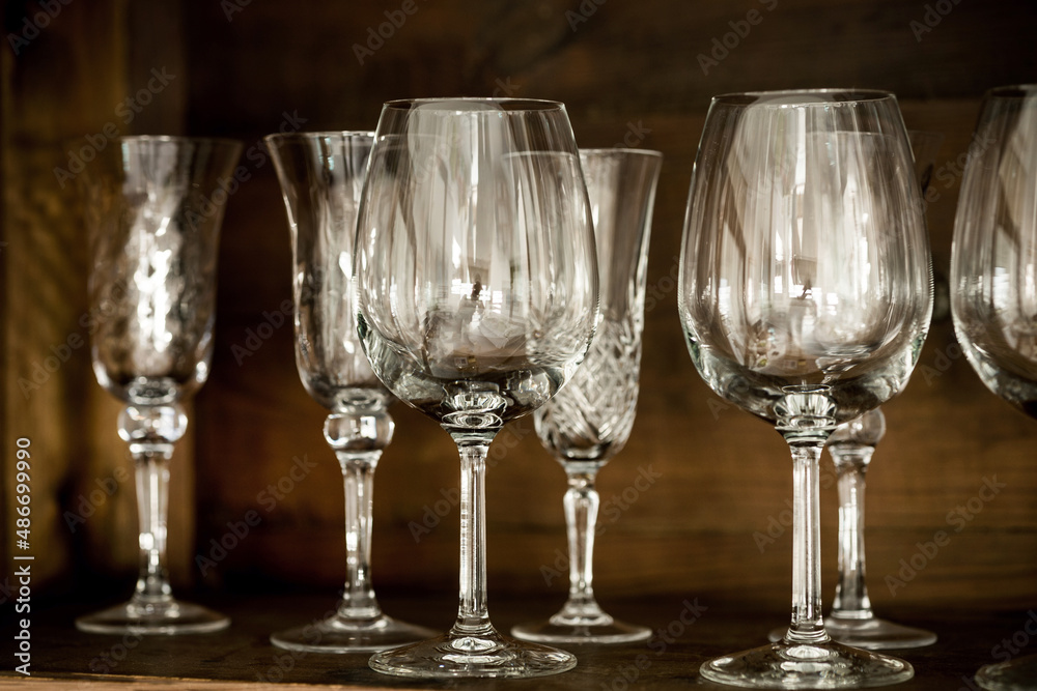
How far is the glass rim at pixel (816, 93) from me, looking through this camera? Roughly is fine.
685 millimetres
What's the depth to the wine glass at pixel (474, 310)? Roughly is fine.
686 millimetres
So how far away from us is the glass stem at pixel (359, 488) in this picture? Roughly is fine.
817 millimetres
